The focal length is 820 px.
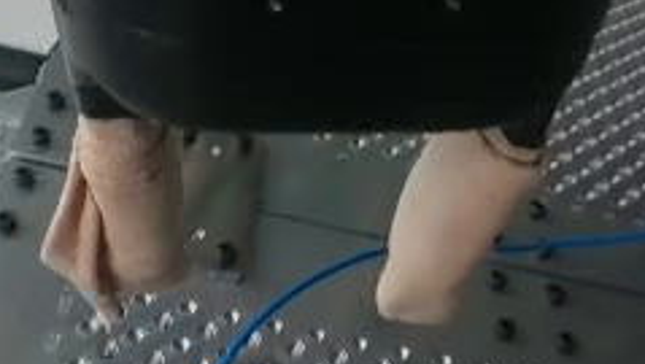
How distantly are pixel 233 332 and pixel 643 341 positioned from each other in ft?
0.693

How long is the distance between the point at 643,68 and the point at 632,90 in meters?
0.034

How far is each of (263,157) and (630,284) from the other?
20.7 cm

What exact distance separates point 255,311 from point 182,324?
1.38 inches

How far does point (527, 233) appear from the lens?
1.510ft

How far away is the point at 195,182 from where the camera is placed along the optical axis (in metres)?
0.413

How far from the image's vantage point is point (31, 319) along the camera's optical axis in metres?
0.335

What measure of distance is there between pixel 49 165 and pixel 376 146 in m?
0.185

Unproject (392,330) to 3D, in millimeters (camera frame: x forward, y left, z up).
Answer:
(386, -33, -70)

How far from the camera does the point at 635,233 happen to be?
48.5 cm

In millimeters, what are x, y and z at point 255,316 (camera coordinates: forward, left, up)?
(366, 30, -61)

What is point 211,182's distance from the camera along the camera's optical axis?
0.416 m

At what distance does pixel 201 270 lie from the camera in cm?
37.6

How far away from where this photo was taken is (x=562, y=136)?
1.761 feet

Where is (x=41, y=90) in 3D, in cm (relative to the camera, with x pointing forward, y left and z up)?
(43.3, 15.1, 5.0)

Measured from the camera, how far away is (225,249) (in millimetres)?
385

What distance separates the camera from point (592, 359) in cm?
40.9

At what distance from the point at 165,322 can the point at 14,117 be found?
0.161 m
